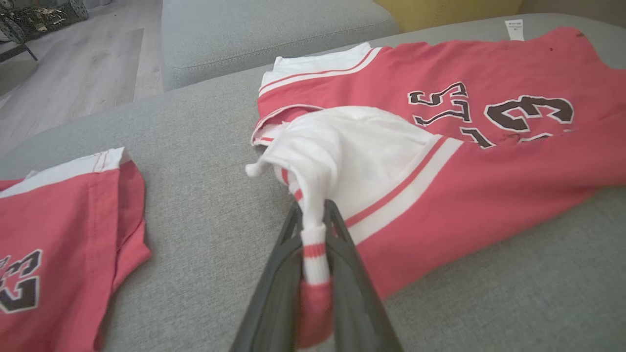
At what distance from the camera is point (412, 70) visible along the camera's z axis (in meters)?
0.258

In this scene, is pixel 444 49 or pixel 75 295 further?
pixel 444 49

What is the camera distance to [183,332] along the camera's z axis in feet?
0.429

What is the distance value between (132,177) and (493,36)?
0.489 metres

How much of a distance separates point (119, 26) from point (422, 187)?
2.677m

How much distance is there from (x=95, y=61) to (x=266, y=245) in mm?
1956

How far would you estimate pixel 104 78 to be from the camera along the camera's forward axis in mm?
1212

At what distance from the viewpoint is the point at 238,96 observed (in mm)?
278

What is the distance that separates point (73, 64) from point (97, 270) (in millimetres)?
2006

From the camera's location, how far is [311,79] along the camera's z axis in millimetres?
253

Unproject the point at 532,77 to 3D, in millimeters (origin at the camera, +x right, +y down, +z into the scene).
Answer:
(228, -114, 238)

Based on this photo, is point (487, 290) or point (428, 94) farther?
point (428, 94)

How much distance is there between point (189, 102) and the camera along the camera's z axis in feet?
0.932

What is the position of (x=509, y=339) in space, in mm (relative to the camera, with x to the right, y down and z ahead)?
(107, 83, 124)

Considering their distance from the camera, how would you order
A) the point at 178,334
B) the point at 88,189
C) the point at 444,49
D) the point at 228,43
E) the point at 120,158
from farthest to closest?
the point at 228,43, the point at 444,49, the point at 120,158, the point at 88,189, the point at 178,334

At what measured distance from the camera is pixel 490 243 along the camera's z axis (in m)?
0.139

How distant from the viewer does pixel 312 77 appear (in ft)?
0.846
